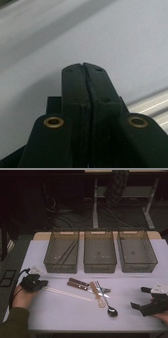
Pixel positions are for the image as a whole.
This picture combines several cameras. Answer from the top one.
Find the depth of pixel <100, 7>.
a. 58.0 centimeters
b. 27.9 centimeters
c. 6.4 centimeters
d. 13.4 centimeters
d.
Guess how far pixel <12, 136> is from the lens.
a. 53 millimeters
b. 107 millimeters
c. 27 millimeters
b.
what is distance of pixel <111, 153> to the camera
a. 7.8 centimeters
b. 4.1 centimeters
a.
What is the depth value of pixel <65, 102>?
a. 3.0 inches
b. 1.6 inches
a.
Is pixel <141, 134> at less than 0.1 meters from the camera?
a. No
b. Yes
b.
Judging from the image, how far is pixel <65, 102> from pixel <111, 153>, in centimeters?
2.2 centimeters
